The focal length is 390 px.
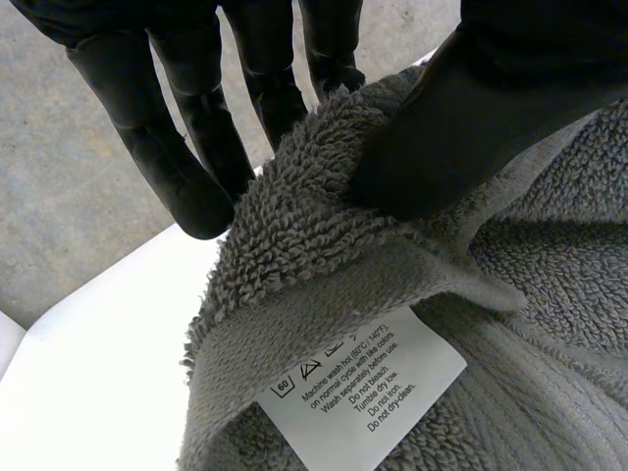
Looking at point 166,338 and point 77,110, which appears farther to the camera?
point 77,110

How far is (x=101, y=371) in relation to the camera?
34.3cm

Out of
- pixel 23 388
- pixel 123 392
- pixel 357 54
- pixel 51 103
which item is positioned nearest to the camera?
pixel 123 392

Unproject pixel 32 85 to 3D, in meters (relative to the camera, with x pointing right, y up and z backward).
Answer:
(-0.361, 0.196, -0.489)

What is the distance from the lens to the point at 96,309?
47.8cm

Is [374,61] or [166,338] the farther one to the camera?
[374,61]

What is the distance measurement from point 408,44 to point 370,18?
0.087 m

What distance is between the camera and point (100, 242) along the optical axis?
1.907 ft

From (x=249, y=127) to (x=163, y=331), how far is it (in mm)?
372

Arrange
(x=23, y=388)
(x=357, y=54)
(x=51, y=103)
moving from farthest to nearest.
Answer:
1. (x=357, y=54)
2. (x=51, y=103)
3. (x=23, y=388)

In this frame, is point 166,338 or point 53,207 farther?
point 53,207

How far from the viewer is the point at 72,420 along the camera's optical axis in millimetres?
305

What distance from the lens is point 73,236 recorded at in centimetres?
56.4

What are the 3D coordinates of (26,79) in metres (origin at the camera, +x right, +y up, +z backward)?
(-0.366, 0.202, -0.485)

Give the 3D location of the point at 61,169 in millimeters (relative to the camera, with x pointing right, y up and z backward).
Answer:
(-352, 97, -531)

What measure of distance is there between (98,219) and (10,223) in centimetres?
10.8

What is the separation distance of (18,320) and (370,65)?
2.252 feet

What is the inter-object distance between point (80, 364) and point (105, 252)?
255 mm

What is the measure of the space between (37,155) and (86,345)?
11.21 inches

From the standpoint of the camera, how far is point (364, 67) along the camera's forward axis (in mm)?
652

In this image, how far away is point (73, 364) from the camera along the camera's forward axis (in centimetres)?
38.4

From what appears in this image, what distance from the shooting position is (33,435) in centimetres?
31.6

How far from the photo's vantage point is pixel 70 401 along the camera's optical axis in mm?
329
